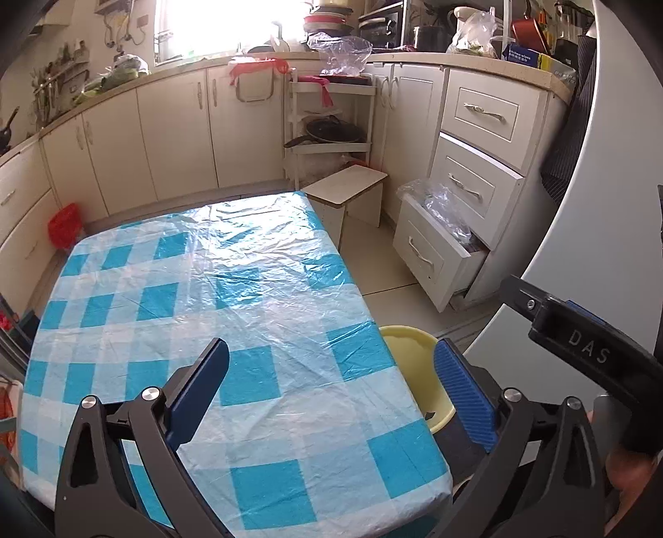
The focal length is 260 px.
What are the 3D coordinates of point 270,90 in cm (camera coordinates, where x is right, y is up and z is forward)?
(-25.7, 77.5, 88.6)

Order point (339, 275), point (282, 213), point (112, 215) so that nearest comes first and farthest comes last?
point (339, 275) → point (282, 213) → point (112, 215)

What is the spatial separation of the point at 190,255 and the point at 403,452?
344mm

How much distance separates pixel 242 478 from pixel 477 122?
0.788 meters

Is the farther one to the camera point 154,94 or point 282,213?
point 154,94

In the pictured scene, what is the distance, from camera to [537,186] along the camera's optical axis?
17.34 inches

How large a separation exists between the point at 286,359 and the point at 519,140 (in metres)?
0.617

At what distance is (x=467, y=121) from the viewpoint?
0.530 meters

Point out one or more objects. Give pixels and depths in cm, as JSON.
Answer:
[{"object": "table", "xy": [207, 290], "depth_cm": 28.0}, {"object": "bin", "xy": [414, 368], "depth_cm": 49.1}]

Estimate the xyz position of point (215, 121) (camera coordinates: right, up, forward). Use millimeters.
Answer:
(-543, 703, 982)

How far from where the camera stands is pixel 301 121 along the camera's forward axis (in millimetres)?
1041

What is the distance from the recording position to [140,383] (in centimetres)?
18.2

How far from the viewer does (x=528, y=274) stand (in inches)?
13.37

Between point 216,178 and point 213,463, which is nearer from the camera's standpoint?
point 213,463

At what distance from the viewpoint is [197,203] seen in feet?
4.054

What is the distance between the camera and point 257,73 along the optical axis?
31.43 inches

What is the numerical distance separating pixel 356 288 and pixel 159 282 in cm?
25.4

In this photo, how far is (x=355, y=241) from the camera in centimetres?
106.1
